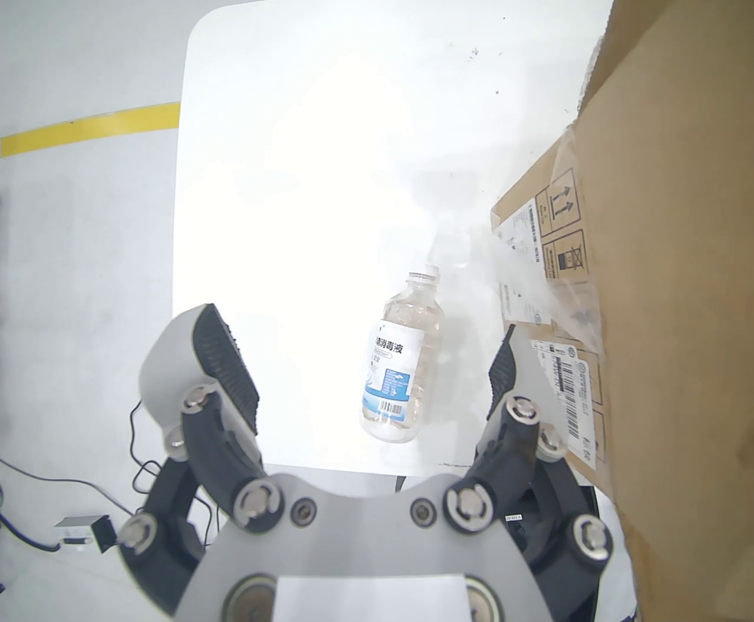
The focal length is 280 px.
How wide is the bottle at 402,366 where the fingers would close on it?
[A] 6.3 centimeters
[B] 8.9 centimeters
=> [A]
Longest visible extent of the bottle at 402,366?
[A] 8.3 centimeters
[B] 3.9 centimeters
[C] 17.5 centimeters
[D] 1.8 centimeters
=> [C]
I want to know how far the bottle at 402,366 is from the camera.
[A] 26.4 centimeters
[B] 43.8 centimeters
[C] 72.5 centimeters
=> [A]
